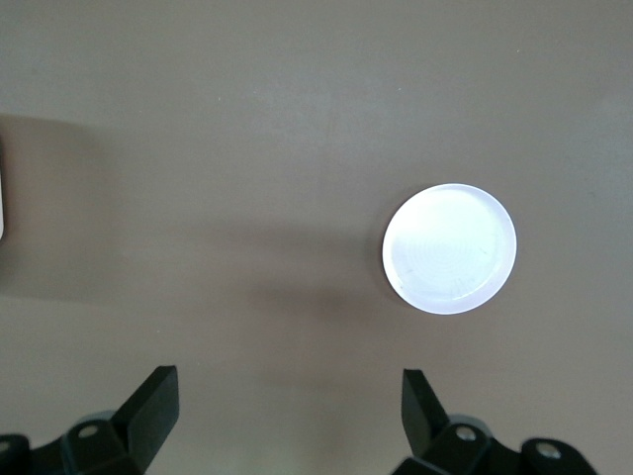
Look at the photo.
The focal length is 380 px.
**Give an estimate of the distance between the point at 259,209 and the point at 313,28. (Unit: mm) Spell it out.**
Two hundred fifty millimetres

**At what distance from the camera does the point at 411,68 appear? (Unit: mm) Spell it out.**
Five hundred five millimetres

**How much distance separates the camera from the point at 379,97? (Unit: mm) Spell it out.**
Five hundred twelve millimetres

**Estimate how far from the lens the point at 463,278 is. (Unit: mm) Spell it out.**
Five hundred forty-nine millimetres

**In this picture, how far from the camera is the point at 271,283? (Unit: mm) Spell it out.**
Five hundred sixty millimetres

